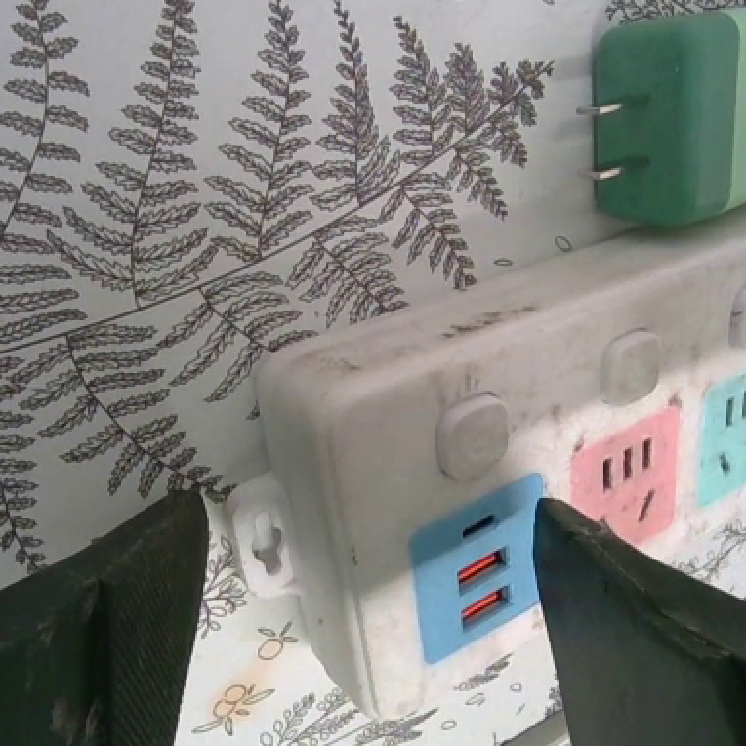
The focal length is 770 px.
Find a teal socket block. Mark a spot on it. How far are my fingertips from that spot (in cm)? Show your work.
Where the fingertips would meet: pixel (366, 510), depth ≈ 14.9 cm
Teal socket block: pixel (707, 90), depth ≈ 15.3 cm
Ahead = object depth - fingertip depth = 15.3 - 14.9 = 0.4 cm
Right of the fingertips ≈ 6.9 cm
Down from the fingertips ≈ -8.4 cm
Straight-line distance = sqrt(ahead^2 + right^2 + down^2) = sqrt(0.4^2 + 6.9^2 + (-8.4)^2) = 10.9 cm
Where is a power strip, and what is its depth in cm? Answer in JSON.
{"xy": [643, 377], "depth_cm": 16.3}
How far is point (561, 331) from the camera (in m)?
0.147
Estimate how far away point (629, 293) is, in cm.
15.4
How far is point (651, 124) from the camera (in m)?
0.161
